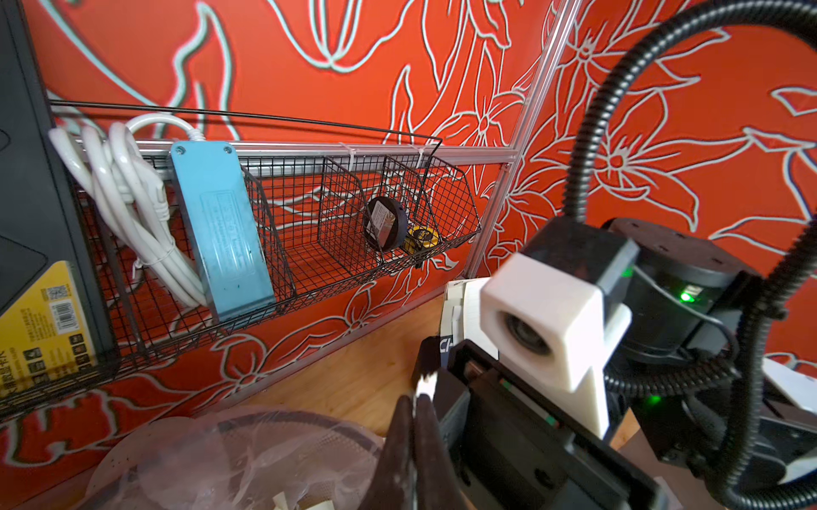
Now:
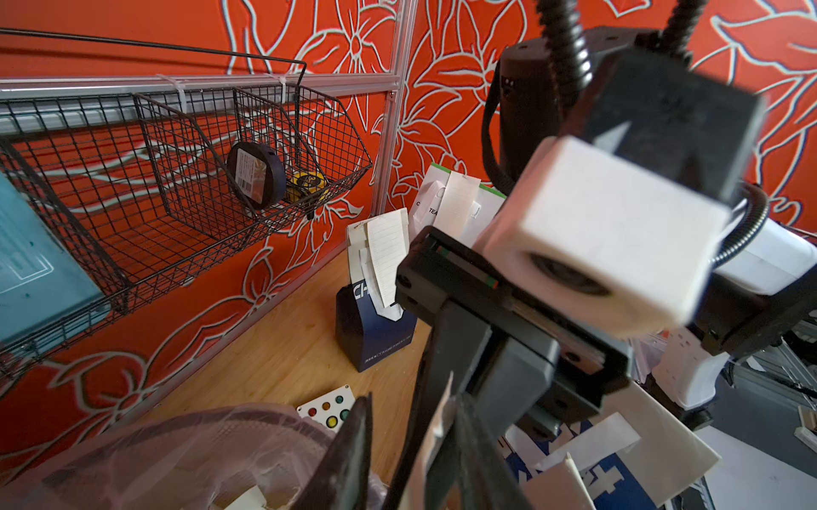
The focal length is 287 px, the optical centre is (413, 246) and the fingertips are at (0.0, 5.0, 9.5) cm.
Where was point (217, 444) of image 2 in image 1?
[318, 447]
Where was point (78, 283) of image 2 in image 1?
[264, 285]
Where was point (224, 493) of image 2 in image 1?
[309, 496]
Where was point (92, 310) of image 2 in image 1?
[268, 308]
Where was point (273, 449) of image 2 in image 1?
[359, 473]
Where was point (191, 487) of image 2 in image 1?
[292, 477]
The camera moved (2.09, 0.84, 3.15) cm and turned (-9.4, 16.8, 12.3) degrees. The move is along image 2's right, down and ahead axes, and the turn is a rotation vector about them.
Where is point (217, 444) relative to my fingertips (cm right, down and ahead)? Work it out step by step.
Same point in image 1: (318, 447)
Lens distortion: small
Corrected for the turn = (318, 447) rotated by (9.4, -16.8, -12.3) degrees = (273, 427)
Parallax in x = 273 - 217 = 56 px
Pixels from centre = 273 - 413 = -140 px
Depth = (focal length * move right - pixels from centre * move ahead) / parallax = (287 * 2.09 - (-140) * 3.15) / 56 = (599.83 - (-441)) / 56 = 1040.83 / 56 = 18.6 cm
Right of the camera ~ -12.8 cm
Down from the camera ~ 12.1 cm
From the fingertips = (right, down, depth) - fingertips = (-12.8, 12.1, 18.6) - (0.0, 5.0, 9.5) = (-12.8, 7.1, 9.1) cm
Would closing now pinch that exact spot? no
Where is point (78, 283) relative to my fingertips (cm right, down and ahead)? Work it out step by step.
Same point in image 1: (264, 285)
Lens distortion: small
Corrected for the turn = (264, 285) rotated by (9.4, -16.8, -12.3) degrees = (149, 289)
Parallax in x = 149 - 78 = 71 px
Pixels from centre = 149 - 413 = -264 px
Depth = (focal length * move right - pixels from centre * move ahead) / parallax = (287 * 2.09 - (-264) * 3.15) / 71 = (599.83 - (-831.6)) / 71 = 1431.43 / 71 = 20.2 cm
Right of the camera ~ -23.7 cm
Down from the camera ~ 2.4 cm
From the fingertips = (right, down, depth) - fingertips = (-23.7, 2.4, 20.2) - (0.0, 5.0, 9.5) = (-23.7, -2.6, 10.7) cm
Would closing now pinch that exact spot? no
